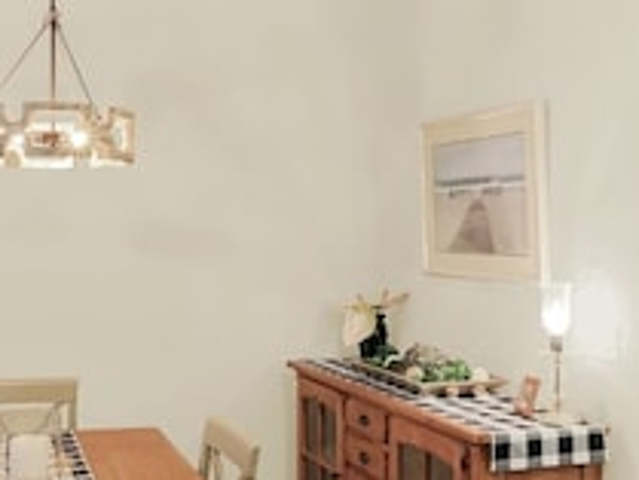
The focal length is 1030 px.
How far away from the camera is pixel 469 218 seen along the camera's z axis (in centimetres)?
400

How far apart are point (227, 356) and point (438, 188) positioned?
1167 mm

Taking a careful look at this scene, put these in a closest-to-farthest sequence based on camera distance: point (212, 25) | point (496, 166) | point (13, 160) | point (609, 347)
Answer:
point (13, 160), point (609, 347), point (496, 166), point (212, 25)

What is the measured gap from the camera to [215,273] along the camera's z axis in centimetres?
453

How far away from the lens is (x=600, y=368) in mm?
3243

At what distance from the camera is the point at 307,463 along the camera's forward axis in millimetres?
4435

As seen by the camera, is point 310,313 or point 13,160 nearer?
point 13,160

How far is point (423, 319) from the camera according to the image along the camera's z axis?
4.38 meters

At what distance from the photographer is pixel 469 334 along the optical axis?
13.2ft

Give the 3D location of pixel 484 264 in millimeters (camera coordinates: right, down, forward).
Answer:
(590, 98, 3897)

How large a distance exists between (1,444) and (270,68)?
226 cm

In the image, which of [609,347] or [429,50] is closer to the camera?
[609,347]

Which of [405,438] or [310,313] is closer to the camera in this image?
[405,438]

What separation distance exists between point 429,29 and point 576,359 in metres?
1.61

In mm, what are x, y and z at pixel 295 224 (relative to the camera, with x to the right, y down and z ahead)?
(-121, -63, 4665)

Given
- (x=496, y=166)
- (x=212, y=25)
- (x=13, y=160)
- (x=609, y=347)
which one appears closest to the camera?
(x=13, y=160)

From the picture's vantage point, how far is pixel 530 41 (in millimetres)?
3651

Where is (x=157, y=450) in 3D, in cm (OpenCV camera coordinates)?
(-51, 67, 316)

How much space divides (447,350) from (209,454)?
1426 millimetres

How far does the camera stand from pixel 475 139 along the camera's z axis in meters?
3.95

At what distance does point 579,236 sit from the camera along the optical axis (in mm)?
3373

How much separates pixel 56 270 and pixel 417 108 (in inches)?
65.4

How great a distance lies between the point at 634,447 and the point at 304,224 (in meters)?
1.99
